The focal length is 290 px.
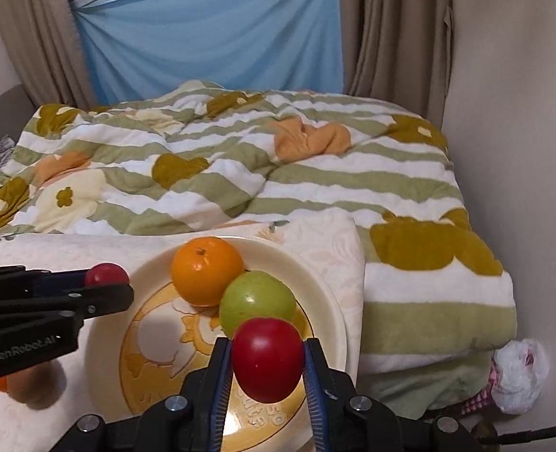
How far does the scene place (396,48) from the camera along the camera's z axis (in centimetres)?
99.3

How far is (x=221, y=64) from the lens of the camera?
1276 millimetres

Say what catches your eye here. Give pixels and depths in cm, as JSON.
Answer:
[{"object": "red apple", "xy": [268, 360], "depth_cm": 10.0}, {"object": "green apple", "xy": [257, 302], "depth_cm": 18.8}]

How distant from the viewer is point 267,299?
18.8 centimetres

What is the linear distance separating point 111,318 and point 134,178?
22.89 inches

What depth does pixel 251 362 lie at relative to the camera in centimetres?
10.0

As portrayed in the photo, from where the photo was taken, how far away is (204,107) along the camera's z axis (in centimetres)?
100.6

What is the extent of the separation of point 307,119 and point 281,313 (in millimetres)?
814

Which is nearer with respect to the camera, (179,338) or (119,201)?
(179,338)

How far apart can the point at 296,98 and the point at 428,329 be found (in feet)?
3.074

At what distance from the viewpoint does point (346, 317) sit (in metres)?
0.218

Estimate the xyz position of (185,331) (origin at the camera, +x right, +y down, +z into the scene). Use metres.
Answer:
(-0.076, 0.086, 0.222)

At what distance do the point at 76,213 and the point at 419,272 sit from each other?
815 mm

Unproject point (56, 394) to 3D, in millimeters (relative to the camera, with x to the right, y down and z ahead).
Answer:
(-208, 146, 180)

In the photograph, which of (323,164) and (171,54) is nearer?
(323,164)

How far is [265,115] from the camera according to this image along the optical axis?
904mm

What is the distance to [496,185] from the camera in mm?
661

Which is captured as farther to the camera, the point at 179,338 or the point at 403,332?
the point at 403,332
